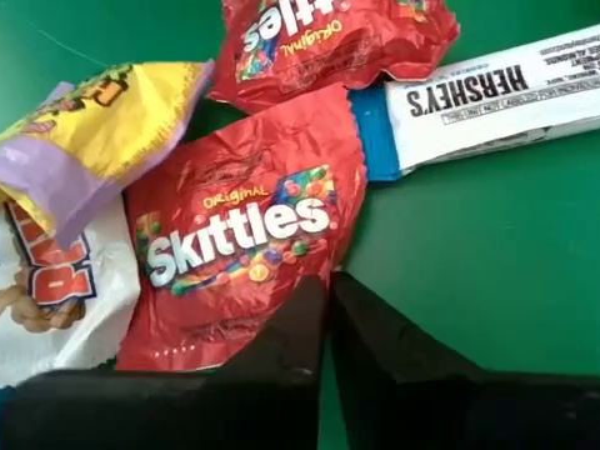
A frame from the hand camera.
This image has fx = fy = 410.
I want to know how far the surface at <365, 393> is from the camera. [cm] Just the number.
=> 7.5
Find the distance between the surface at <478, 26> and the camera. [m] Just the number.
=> 0.126
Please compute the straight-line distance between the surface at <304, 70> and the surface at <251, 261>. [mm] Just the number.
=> 57
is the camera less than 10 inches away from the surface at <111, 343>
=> Yes.
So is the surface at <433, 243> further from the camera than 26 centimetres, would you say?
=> No.
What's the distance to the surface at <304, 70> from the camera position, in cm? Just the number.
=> 11.8
